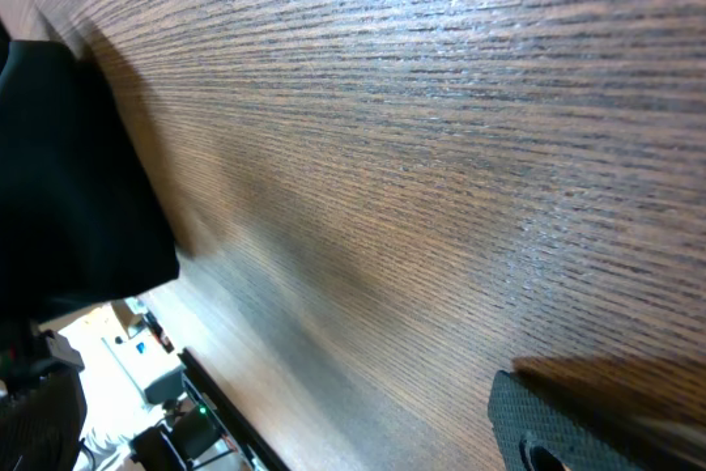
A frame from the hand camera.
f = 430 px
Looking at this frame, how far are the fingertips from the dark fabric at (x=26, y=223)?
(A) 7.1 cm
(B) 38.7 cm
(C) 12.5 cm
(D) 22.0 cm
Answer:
D
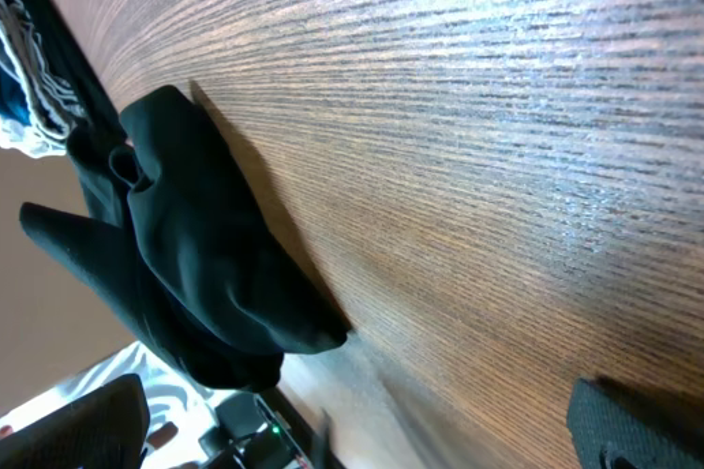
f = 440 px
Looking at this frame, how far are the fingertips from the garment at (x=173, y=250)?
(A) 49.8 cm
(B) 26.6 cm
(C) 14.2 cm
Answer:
C
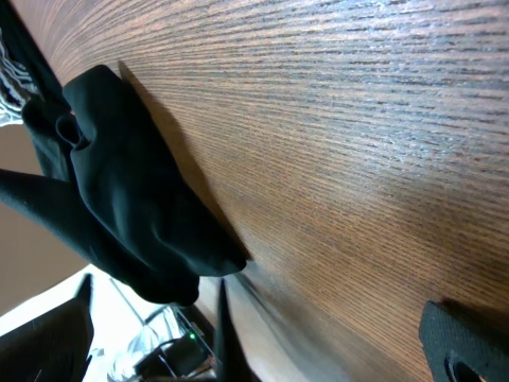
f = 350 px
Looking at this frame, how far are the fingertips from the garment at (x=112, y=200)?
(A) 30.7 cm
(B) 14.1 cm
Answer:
B
